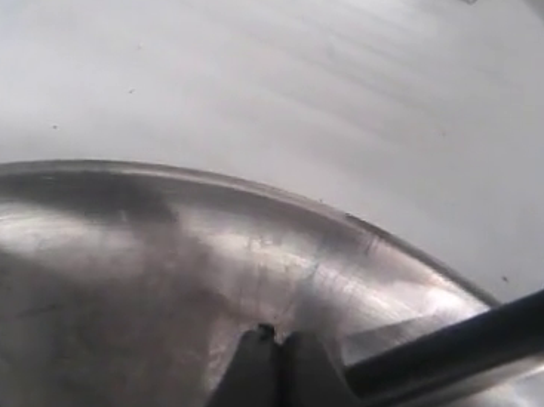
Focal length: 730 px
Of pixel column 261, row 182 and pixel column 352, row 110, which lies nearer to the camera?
Pixel column 261, row 182

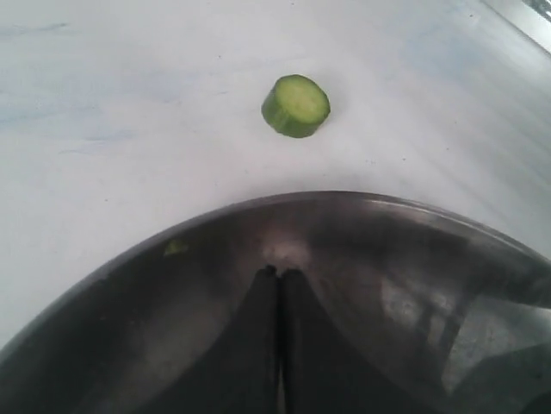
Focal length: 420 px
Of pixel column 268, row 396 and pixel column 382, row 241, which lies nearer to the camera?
Pixel column 268, row 396

